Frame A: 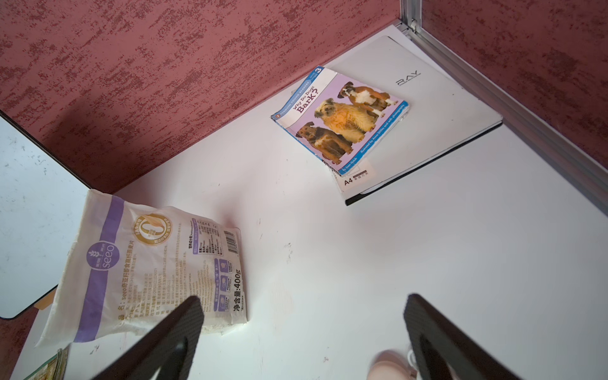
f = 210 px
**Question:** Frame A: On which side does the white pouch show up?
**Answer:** left

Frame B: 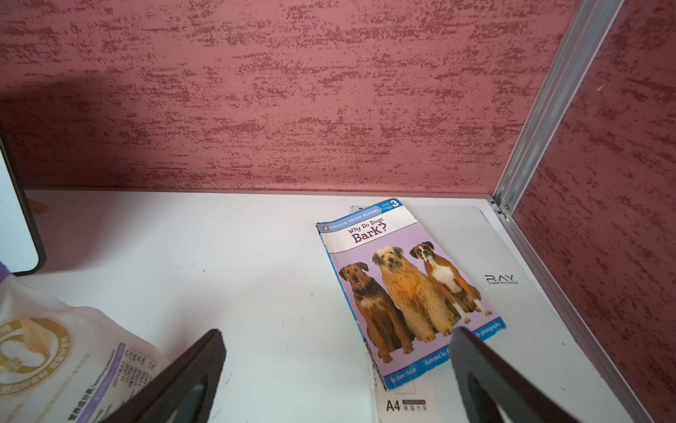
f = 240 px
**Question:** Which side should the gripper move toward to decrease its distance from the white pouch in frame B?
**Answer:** left

